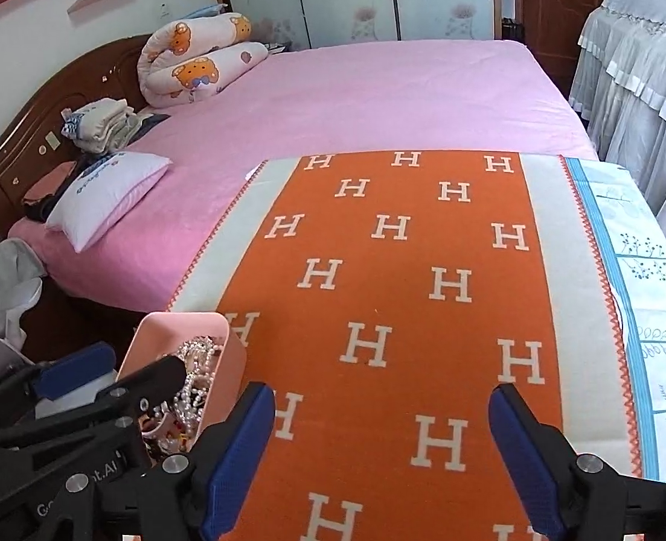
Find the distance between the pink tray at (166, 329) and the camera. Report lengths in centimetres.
38.3

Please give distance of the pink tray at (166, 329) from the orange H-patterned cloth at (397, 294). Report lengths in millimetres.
261

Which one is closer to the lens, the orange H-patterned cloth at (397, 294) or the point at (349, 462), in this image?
point at (349, 462)

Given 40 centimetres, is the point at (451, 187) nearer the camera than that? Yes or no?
no

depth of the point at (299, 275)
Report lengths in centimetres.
43.6

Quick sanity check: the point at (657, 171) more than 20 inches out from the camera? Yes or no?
yes

